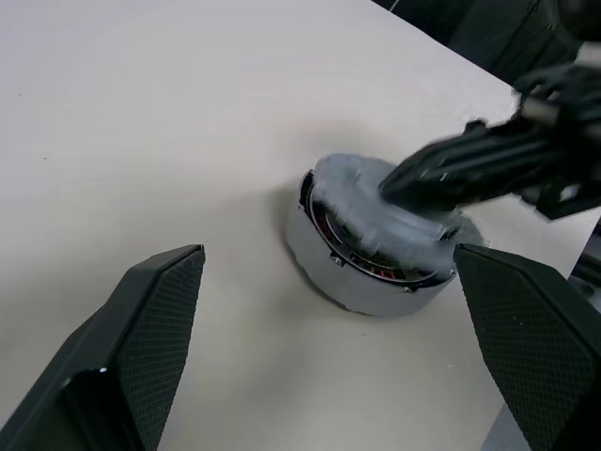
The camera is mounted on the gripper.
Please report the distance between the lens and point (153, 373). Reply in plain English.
In this image, the depth of point (153, 373) is roughly 6.7 centimeters.
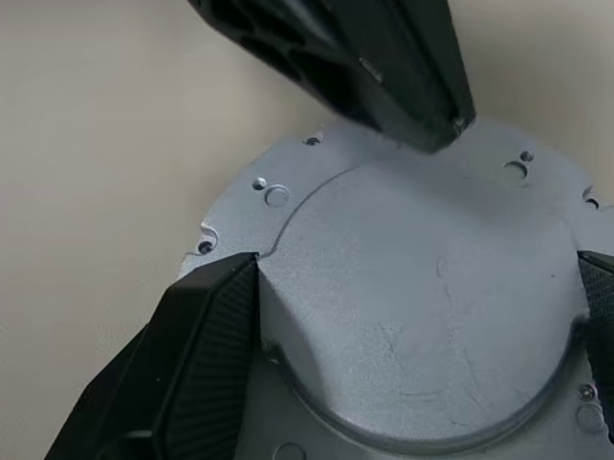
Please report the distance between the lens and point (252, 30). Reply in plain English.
In this image, the depth of point (252, 30) is roughly 8.0 centimeters.
